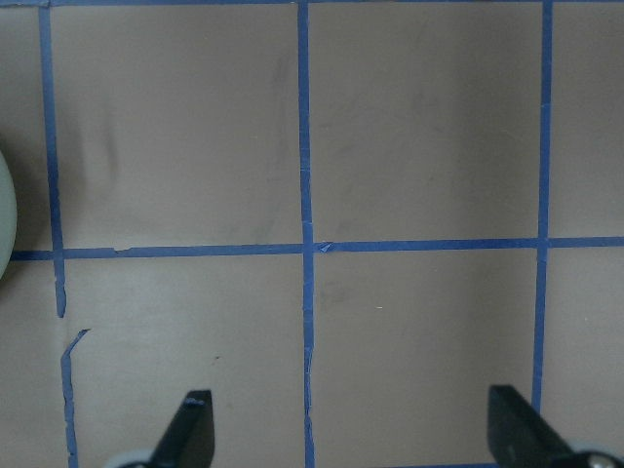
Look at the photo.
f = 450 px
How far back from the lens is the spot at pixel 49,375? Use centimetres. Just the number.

45.1

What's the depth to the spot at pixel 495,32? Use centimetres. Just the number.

43.1

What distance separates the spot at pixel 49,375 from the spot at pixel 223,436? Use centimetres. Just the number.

18.5

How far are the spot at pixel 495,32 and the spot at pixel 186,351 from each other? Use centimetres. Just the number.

43.3

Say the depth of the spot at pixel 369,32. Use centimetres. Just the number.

42.7

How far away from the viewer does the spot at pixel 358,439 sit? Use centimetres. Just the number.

47.0

